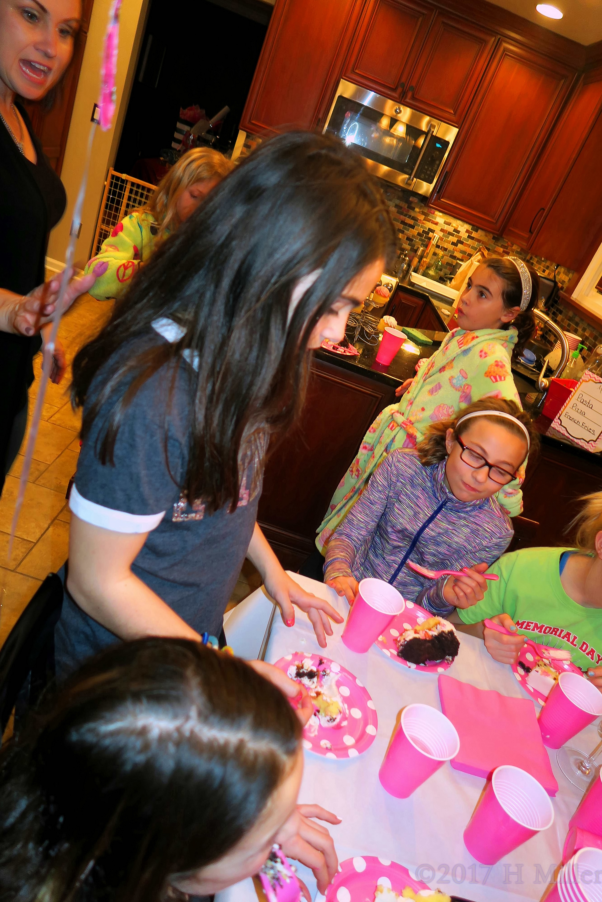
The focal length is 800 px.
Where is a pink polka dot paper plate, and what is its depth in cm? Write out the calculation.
Position in the image: (351, 718)
Endpoints: (314, 655), (356, 756)
Apparent size = sqrt((356 - 314)^2 + (756 - 655)^2) = 109 px
Real size ≈ 13.8 cm
Distance from the camera = focal length * real size / apparent size = 800 * 13.8 / 109 = 101.3 cm
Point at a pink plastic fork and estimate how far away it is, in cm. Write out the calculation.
Position in the image: (445, 572)
Endpoints: (405, 565), (498, 576)
Apparent size = sqrt((498 - 405)^2 + (576 - 565)^2) = 94 px
Real size ≈ 16.2 cm
Distance from the camera = focal length * real size / apparent size = 800 * 16.2 / 94 = 137.9 cm
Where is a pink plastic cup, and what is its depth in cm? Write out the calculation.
Position in the image: (507, 815)
Endpoints: (475, 857), (534, 778)
Apparent size = sqrt((534 - 475)^2 + (857 - 778)^2) = 99 px
Real size ≈ 11.2 cm
Distance from the camera = focal length * real size / apparent size = 800 * 11.2 / 99 = 90.5 cm
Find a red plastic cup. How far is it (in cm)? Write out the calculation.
Position in the image: (417, 750)
Endpoints: (389, 794), (440, 713)
Apparent size = sqrt((440 - 389)^2 + (794 - 713)^2) = 96 px
Real size ≈ 11.3 cm
Distance from the camera = focal length * real size / apparent size = 800 * 11.3 / 96 = 94.2 cm
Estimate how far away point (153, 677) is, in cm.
69.9
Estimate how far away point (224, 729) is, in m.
0.700
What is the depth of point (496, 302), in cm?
193.7
